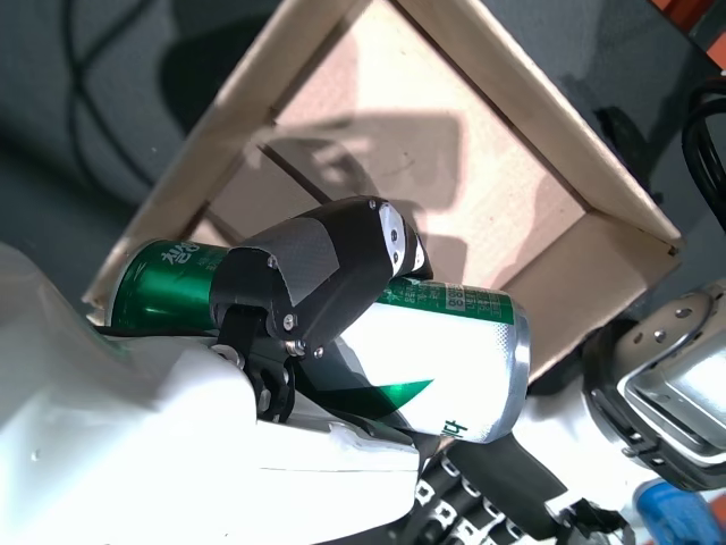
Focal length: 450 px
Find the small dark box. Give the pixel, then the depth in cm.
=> Can't see any small dark box
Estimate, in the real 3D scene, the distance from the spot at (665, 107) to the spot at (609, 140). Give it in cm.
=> 3.4
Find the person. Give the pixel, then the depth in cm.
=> Person not found
